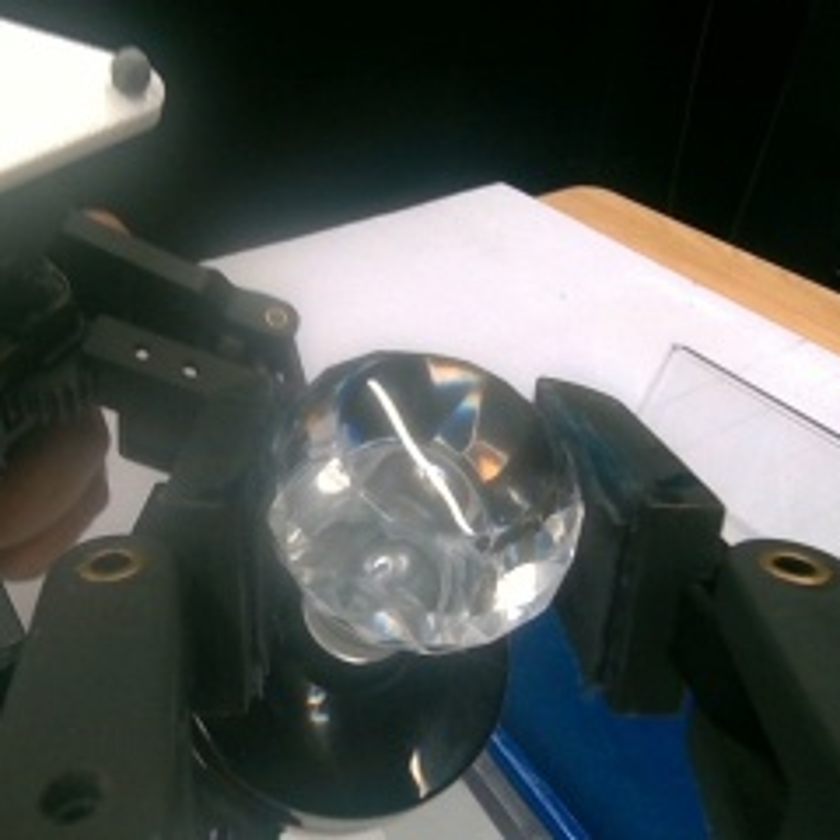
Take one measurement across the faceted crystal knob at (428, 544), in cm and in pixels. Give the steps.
Actual size ≈ 3.5 cm
Endpoints: (407, 354), (440, 650)
Size in the image = √((440 - 407)² + (650 - 354)²) = 298 px
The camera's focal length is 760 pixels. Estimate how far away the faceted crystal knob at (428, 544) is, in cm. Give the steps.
Depth = focal length · actual size / size in the image = 760 · 3.5 / 298 = 8.9 cm
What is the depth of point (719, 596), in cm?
7.0
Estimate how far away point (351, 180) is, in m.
1.00
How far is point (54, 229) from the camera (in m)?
0.14
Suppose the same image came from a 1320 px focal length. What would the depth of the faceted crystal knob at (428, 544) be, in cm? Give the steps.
Depth = focal length · actual size / size in the image = 1320 · 3.5 / 298 = 15.5 cm
